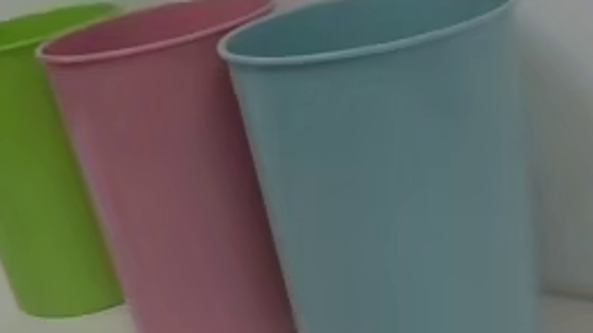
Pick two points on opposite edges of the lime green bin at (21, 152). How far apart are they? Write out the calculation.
Physical size ≈ 24.8 cm
Edges: (18, 18), (22, 309)
Size in the image = √((22 - 18)² + (309 - 18)²) = 291 px
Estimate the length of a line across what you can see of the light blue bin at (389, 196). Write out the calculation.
Physical size ≈ 14.6 cm
Edges: (271, 230), (533, 190)
Size in the image = √((533 - 271)² + (230 - 190)²) = 265 px
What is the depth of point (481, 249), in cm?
47.8
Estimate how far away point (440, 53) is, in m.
0.425
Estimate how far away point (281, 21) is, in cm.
56.2
